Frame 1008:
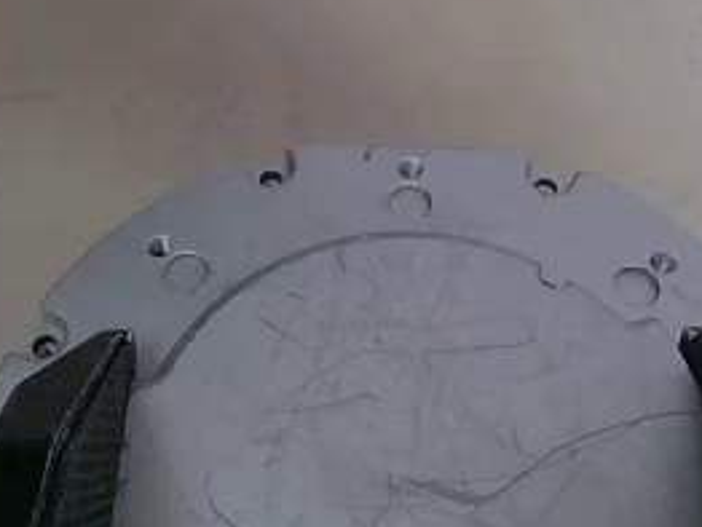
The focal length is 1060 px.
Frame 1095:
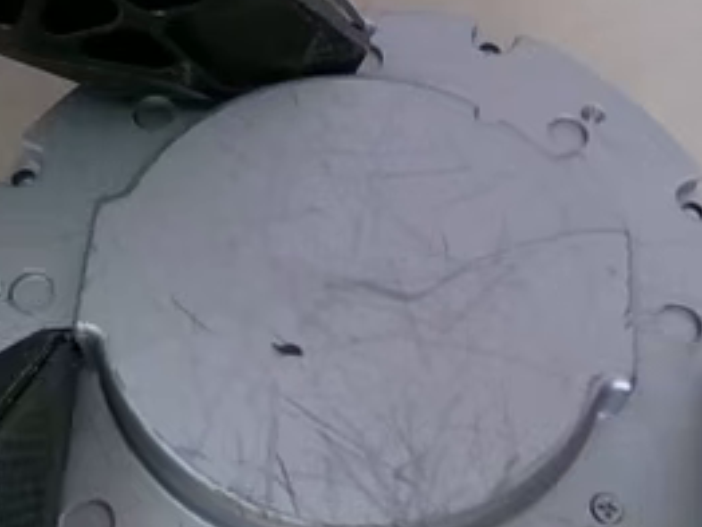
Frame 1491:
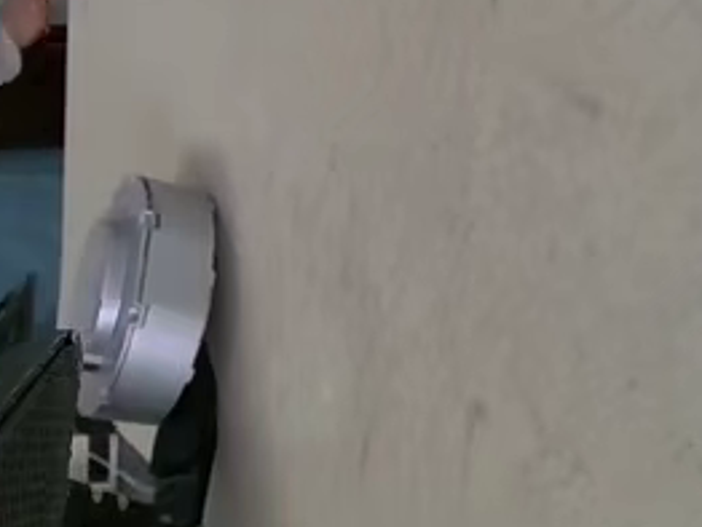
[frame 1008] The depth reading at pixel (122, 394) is 9.9cm.
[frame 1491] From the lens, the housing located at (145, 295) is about 37.1cm away.
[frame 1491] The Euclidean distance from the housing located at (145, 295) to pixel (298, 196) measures 7.4cm.
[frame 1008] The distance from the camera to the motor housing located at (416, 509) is 9.5cm.
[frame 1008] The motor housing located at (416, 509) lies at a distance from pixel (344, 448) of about 0.9cm.
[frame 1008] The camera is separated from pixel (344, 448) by 9.8cm.
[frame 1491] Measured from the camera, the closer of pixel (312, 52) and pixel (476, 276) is pixel (476, 276).
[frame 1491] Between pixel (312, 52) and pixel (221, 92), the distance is 8.5cm.
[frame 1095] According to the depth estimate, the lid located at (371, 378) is 10.0cm from the camera.
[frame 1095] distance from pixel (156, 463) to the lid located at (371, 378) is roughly 2.1cm
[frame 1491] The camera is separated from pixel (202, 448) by 39.1cm.
